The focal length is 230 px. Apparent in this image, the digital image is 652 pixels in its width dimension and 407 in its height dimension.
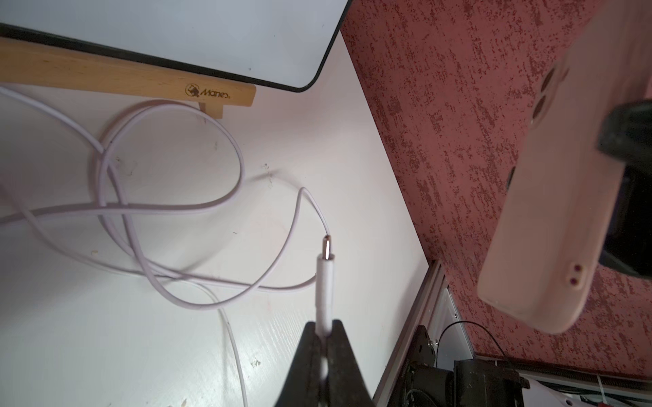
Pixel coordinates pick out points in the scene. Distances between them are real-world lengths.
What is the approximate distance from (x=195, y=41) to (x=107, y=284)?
17.4 centimetres

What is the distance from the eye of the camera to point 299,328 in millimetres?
259

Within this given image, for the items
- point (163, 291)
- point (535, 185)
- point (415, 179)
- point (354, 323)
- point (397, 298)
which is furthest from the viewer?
point (415, 179)

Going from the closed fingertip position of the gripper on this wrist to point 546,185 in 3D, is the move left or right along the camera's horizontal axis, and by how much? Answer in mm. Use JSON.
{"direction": "right", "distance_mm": 97}

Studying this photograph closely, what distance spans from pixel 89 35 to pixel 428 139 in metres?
0.562

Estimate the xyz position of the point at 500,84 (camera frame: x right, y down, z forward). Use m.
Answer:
(0.338, -0.209, 0.436)

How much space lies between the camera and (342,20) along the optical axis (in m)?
0.238

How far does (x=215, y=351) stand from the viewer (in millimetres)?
194

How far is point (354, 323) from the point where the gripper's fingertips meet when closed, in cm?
25.7

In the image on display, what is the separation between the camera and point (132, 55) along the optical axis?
15.0 centimetres

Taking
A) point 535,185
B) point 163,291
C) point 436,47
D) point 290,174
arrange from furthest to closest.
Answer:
point 436,47 → point 290,174 → point 163,291 → point 535,185

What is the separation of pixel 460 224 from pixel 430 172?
13.9cm

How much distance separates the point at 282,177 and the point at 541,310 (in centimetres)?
25.6

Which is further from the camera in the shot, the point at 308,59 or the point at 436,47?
the point at 436,47

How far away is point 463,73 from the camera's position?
1.522 ft

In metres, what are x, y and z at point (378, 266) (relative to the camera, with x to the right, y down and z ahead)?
(0.096, 0.106, 0.402)

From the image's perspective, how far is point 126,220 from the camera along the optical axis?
17.0cm

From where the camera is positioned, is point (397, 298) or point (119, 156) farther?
point (397, 298)

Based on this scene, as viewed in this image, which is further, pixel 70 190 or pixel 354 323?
pixel 354 323

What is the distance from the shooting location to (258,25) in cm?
19.0

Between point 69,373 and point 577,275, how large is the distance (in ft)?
0.841

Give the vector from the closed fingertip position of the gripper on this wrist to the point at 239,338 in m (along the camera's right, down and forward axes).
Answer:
(-0.078, 0.067, 0.115)

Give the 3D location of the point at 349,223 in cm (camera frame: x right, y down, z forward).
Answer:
(4.2, 3.3, 37.2)

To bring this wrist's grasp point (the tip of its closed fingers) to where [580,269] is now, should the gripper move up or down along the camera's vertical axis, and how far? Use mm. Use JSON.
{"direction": "up", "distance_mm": 29}

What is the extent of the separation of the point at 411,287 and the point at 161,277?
43.7 centimetres

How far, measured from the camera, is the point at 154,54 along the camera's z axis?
0.520 feet

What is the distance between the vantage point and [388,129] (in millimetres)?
586
